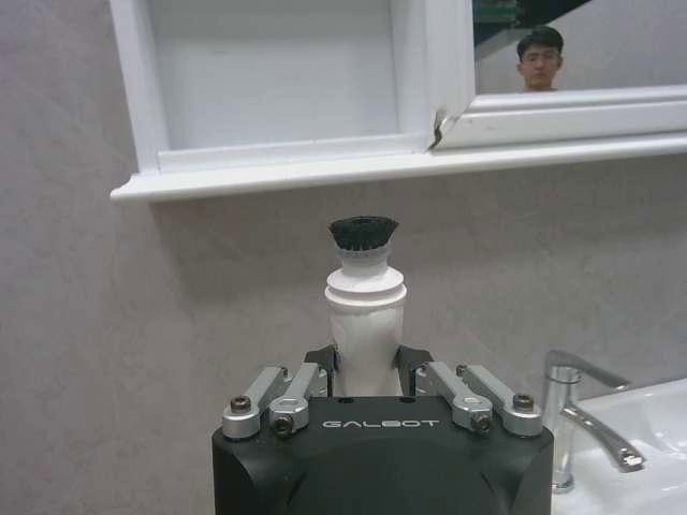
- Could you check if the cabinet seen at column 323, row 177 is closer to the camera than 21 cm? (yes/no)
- no
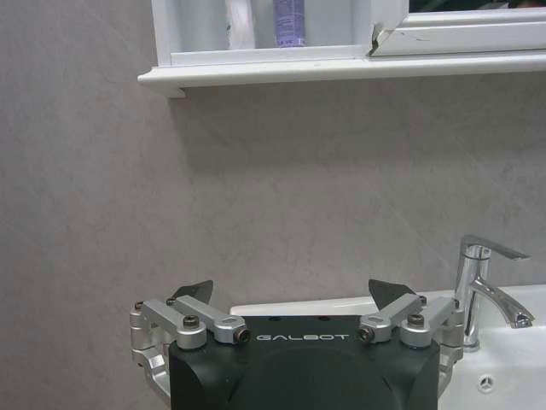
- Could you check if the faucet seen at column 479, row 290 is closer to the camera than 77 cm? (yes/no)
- yes
